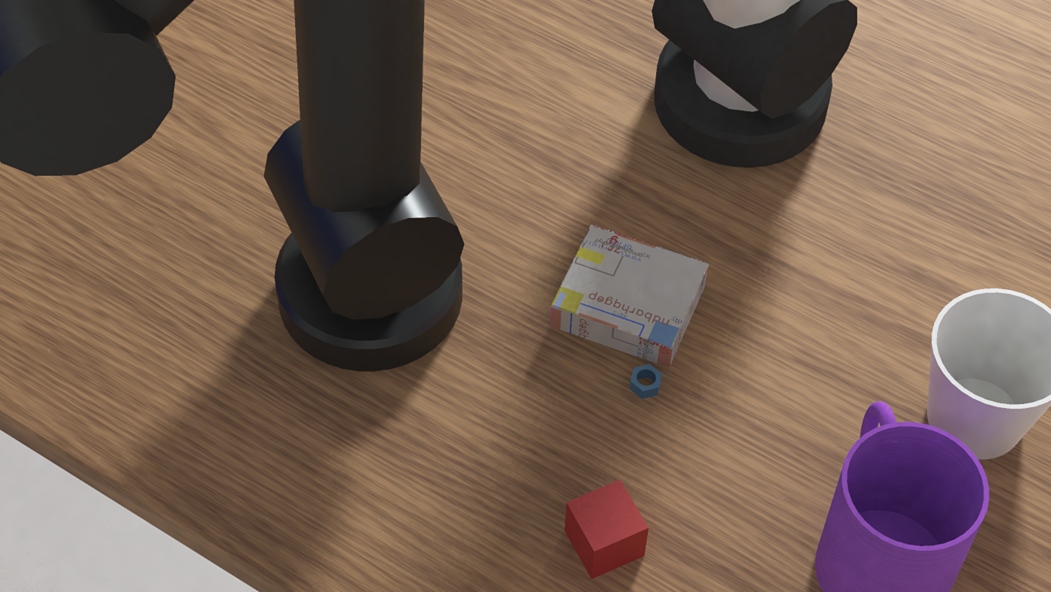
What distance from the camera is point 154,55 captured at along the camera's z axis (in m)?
0.890

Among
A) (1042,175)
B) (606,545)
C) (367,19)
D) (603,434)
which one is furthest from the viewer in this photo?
(1042,175)

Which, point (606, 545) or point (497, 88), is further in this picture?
point (497, 88)

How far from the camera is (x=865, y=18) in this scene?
56.42 inches

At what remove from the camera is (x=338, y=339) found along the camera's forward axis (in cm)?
121.3

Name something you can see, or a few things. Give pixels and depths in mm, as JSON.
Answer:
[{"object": "box", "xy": [629, 295], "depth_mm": 1247}, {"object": "mug", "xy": [904, 505], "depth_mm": 1169}]

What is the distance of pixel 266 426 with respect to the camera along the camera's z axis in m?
1.214

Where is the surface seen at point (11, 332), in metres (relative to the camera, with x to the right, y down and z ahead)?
(-0.349, 0.025, 1.253)

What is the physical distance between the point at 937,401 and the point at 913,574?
149 millimetres

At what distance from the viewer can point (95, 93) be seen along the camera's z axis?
2.928ft

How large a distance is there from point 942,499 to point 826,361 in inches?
5.84

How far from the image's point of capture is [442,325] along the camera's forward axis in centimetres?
123.6

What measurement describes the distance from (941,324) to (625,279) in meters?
0.214

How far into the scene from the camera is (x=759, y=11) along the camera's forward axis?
1.240 metres

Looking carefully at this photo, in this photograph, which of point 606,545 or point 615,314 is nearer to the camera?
point 606,545

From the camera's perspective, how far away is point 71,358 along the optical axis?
124.2 centimetres

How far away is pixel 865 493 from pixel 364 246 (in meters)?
0.349

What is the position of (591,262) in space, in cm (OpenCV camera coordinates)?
(4.5, -2.3, 126.2)
